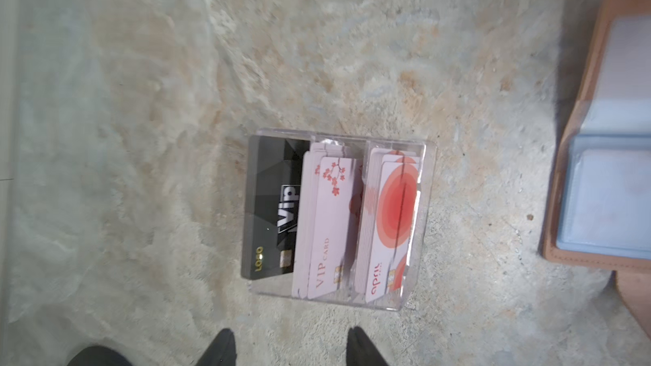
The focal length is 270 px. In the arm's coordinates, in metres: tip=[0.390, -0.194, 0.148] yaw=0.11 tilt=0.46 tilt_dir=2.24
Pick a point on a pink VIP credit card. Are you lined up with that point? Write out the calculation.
Pink VIP credit card: at (339, 172)
Spot straight below the gripper: (323, 260)
Error right in the image ≈ 0.010 m
Error up in the image ≈ 0.050 m
Image right, in the arm's axes = (cos(yaw), sin(yaw)) = (cos(0.11), sin(0.11)) = (0.994, 0.110)
Image up, in the arm's axes = (-sin(yaw), cos(yaw)) = (-0.110, 0.994)
Move = error right × image right + error up × image up = 0.010 × (0.994, 0.110) + 0.050 × (-0.110, 0.994) = (0.004, 0.051) m
New position = tip + move = (0.390, -0.194) + (0.004, 0.051) = (0.394, -0.143) m
Distance to move = √(0.004² + 0.051²) = 0.051 m
Lined up (within 0.02 m)? 0.051 ≥ 0.02, so no
